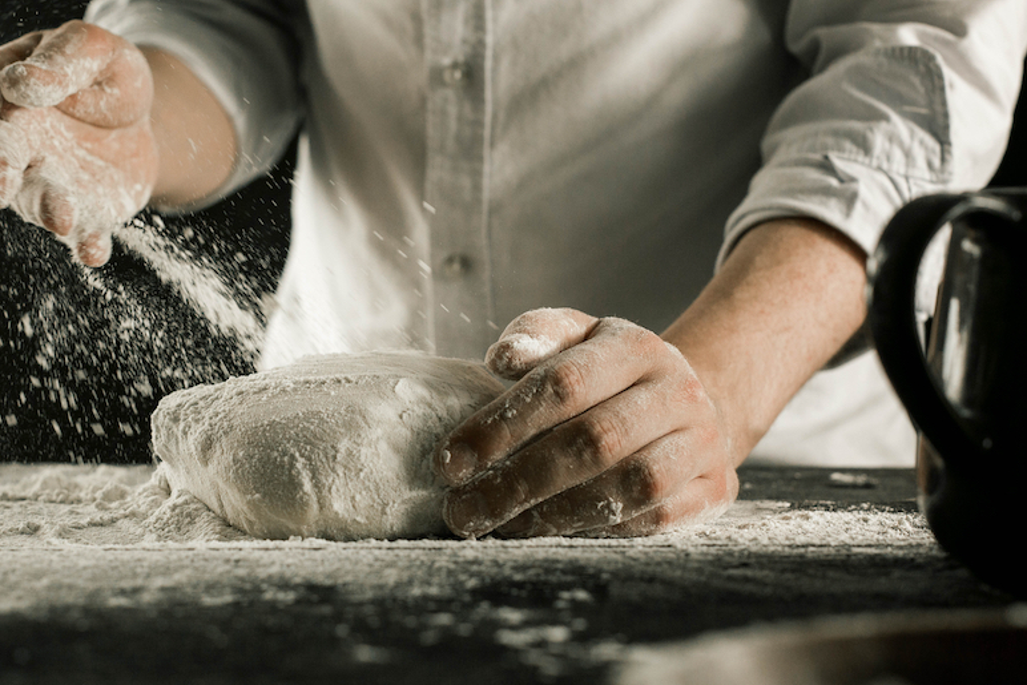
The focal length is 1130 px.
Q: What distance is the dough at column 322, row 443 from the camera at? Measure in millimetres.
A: 608
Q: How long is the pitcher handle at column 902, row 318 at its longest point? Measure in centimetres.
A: 9.1
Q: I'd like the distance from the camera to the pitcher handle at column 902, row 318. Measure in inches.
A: 15.7
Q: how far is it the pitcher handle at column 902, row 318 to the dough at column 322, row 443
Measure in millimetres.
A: 308
